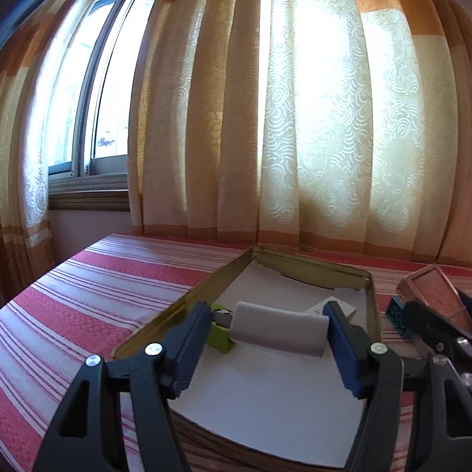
What depth does the camera see the green toy brick at? [inches] 7.7 inches
Identify the one closer to the camera: the white block or the gold tin tray. the white block
Give me the direct distance from the green toy brick at (220, 336) to the white block at (280, 329). [inches] 4.6 inches
gripper aperture needed for the white block? [inches] 0.8 inches
